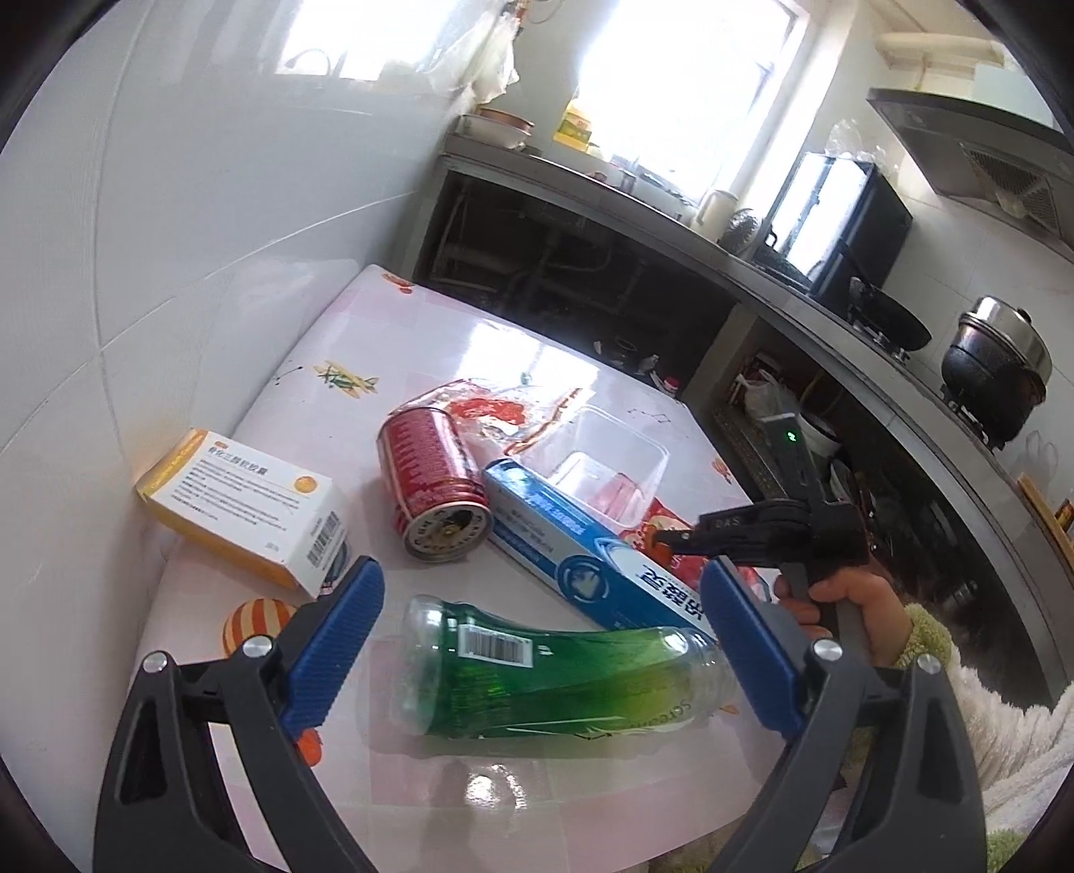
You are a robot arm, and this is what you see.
i want the green plastic bottle located at [475, 674] where the red can located at [430, 471] is. how far left/right, up/down and forward/back in camera terms? left 1.5 inches / up 3.2 inches / forward 3.6 inches
In comparison to the blue toothpaste box located at [546, 532], how is the green plastic bottle placed relative to the camera: farther or closer? closer
To drag the blue toothpaste box located at [546, 532] across to the green plastic bottle, does it go up or down in the image? down
